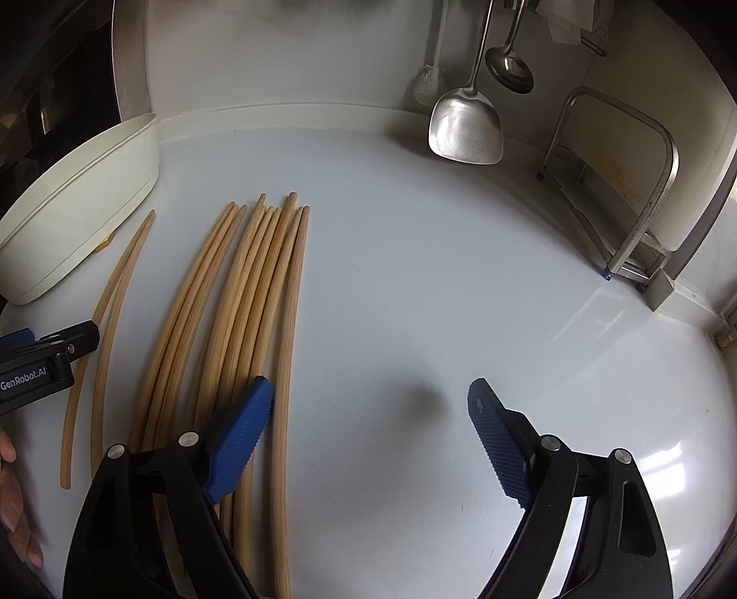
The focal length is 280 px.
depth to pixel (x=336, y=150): 0.289 m.
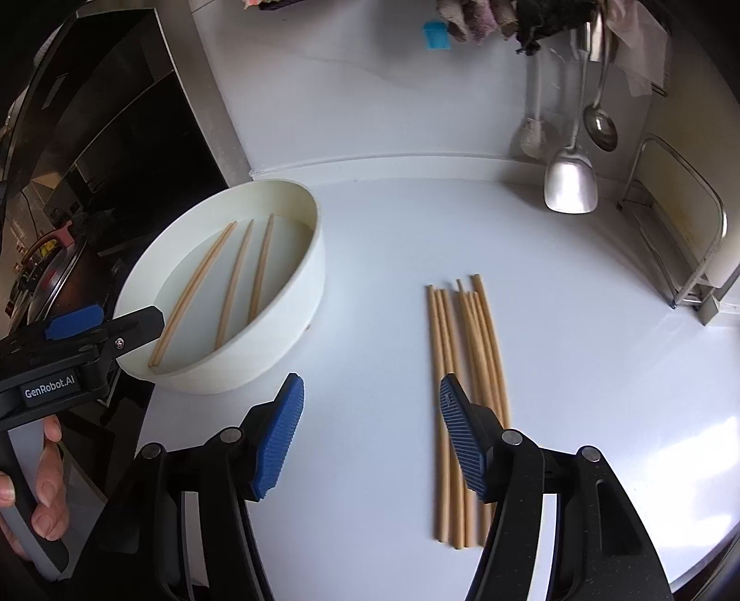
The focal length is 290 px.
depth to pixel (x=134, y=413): 0.253 m.
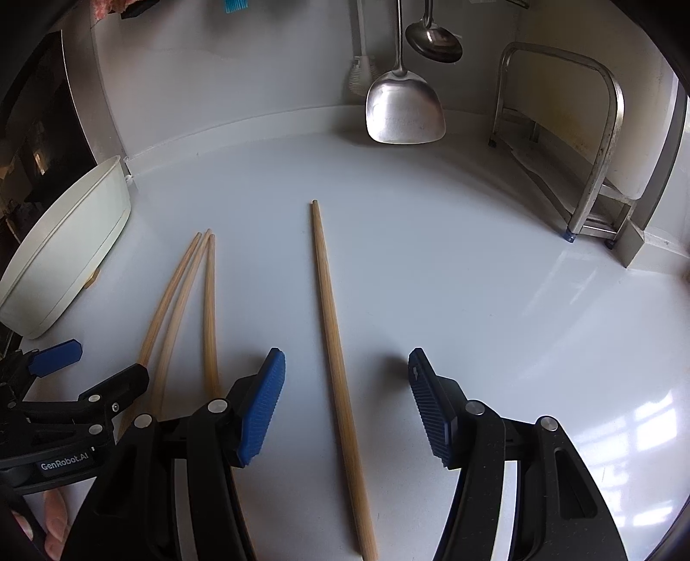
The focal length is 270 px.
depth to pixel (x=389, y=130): 0.262 m.
